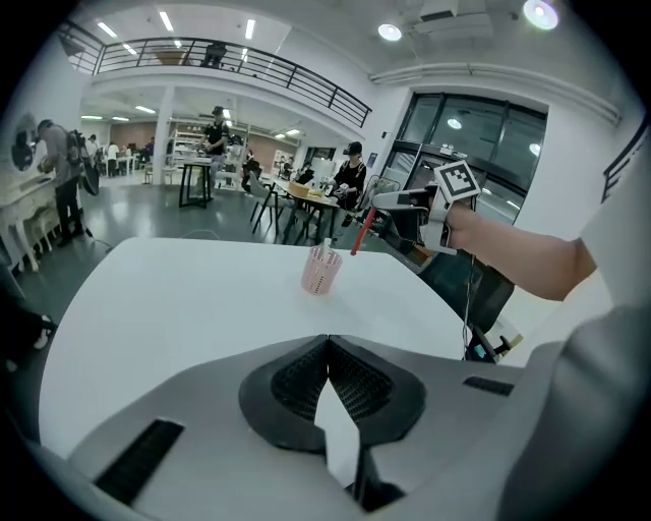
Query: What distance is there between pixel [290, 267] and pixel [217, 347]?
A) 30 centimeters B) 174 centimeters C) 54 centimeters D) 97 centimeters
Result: A) 30 centimeters
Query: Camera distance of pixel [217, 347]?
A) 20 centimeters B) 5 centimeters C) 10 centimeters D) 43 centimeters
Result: A) 20 centimeters
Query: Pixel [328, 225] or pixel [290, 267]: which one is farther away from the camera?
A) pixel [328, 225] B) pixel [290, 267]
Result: A) pixel [328, 225]
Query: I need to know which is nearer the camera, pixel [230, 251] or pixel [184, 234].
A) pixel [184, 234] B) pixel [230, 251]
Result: B) pixel [230, 251]
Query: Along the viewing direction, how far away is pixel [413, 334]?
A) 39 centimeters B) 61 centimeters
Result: A) 39 centimeters
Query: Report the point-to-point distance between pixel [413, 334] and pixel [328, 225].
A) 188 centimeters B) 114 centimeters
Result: A) 188 centimeters
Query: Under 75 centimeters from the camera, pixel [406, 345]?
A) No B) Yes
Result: B) Yes
